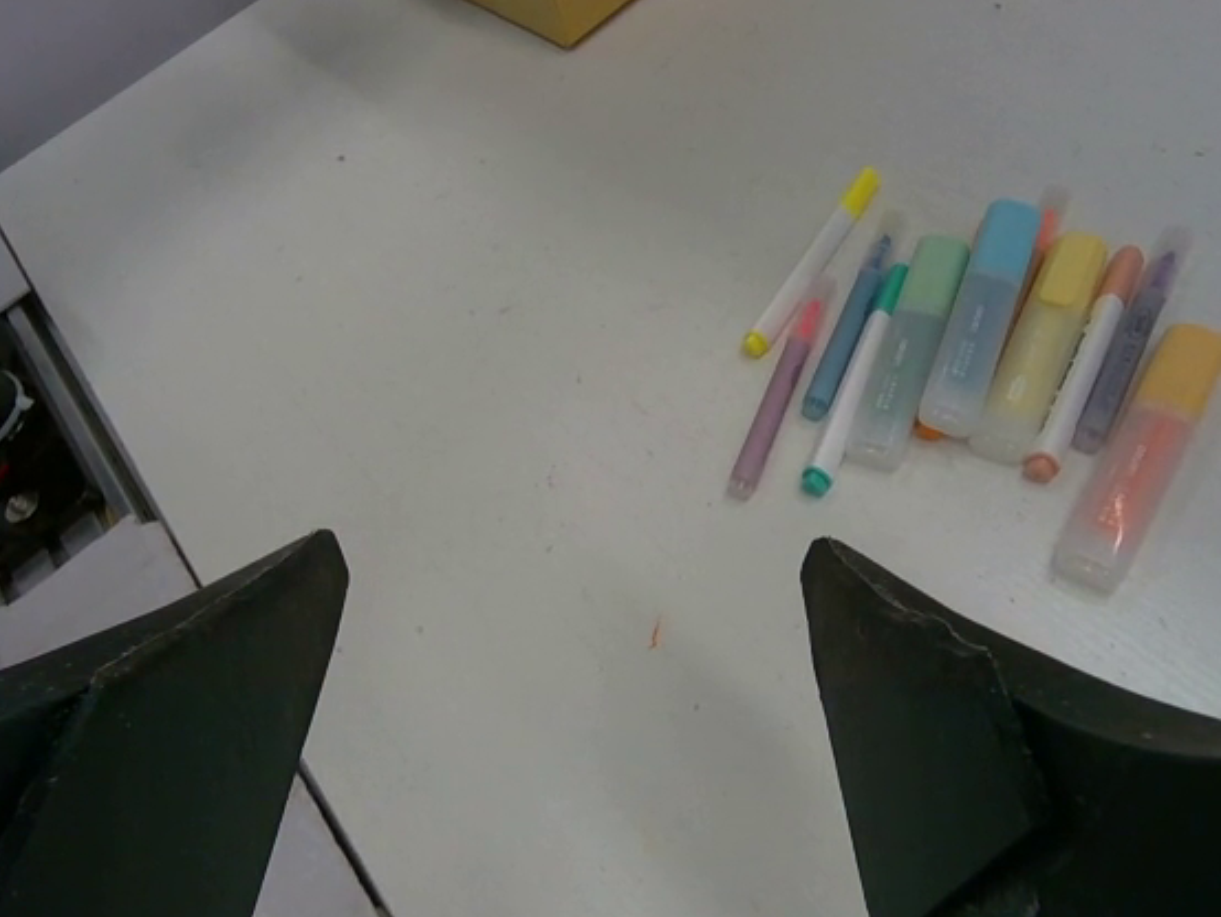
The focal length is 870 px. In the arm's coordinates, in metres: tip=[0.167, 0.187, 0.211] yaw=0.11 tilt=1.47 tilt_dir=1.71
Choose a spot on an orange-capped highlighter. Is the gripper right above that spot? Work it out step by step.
Orange-capped highlighter: pixel (1116, 512)
Spot straight below the gripper: (723, 798)
Gap right in the picture ≈ 0.153 m
Gap up in the picture ≈ 0.090 m
Picture right, in the arm's axes = (cos(yaw), sin(yaw)) = (cos(0.11), sin(0.11)) = (0.994, 0.110)
Picture up, in the arm's axes = (-sin(yaw), cos(yaw)) = (-0.110, 0.994)
Move = gap right * picture right + gap up * picture up = 0.153 * (0.994, 0.110) + 0.090 * (-0.110, 0.994) = (0.142, 0.106) m
Goal = tip + move = (0.167, 0.187) + (0.142, 0.106) = (0.309, 0.293) m
Distance to move = sqrt(0.142^2 + 0.106^2) = 0.177 m
Lined up (within 0.02 m)? 0.177 >= 0.02, so no
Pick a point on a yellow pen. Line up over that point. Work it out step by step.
Yellow pen: pixel (1045, 336)
Spot straight below the gripper: (723, 798)
Gap right in the picture ≈ 0.149 m
Gap up in the picture ≈ 0.173 m
Picture right, in the arm's axes = (cos(yaw), sin(yaw)) = (cos(0.11), sin(0.11)) = (0.994, 0.110)
Picture up, in the arm's axes = (-sin(yaw), cos(yaw)) = (-0.110, 0.994)
Move = gap right * picture right + gap up * picture up = 0.149 * (0.994, 0.110) + 0.173 * (-0.110, 0.994) = (0.129, 0.188) m
Goal = tip + move = (0.167, 0.187) + (0.129, 0.188) = (0.296, 0.375) m
Distance to move = sqrt(0.129^2 + 0.188^2) = 0.228 m
Already lined up (within 0.02 m)? 0.228 >= 0.02, so no
